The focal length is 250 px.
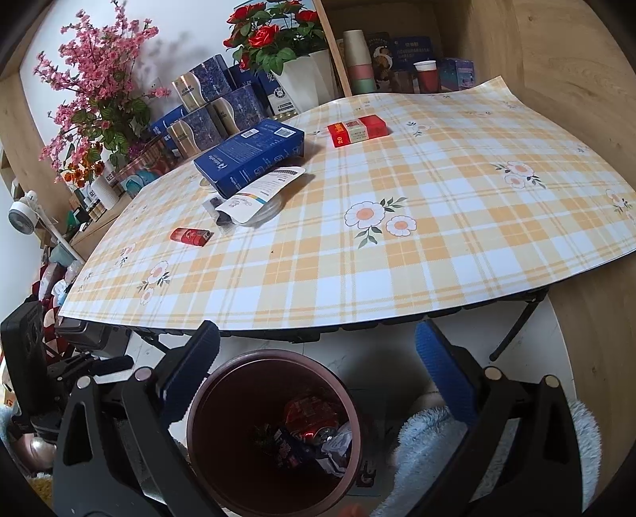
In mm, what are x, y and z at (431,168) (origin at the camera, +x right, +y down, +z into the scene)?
(131, -100, 249)

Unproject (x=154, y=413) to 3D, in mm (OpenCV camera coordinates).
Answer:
(-45, 44, 45)

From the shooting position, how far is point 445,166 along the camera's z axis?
24.5 centimetres

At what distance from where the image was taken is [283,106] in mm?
780

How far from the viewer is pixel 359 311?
0.526 ft

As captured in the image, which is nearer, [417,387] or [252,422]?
[252,422]

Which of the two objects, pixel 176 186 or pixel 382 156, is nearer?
pixel 382 156

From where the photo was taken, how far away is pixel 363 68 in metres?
0.494

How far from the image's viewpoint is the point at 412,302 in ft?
0.502

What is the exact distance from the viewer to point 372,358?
0.598m

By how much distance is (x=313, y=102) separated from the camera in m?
0.568

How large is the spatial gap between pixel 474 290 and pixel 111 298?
1.476 ft

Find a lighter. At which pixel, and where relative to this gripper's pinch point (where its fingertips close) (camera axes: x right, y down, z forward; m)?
(190,236), offset (-0.166, -0.061, 0.154)

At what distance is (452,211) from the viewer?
7.69 inches

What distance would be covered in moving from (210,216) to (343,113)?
0.377m

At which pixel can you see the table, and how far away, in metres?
(437, 239), 0.181 metres

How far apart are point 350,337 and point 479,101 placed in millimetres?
712

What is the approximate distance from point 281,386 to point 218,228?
29.6cm
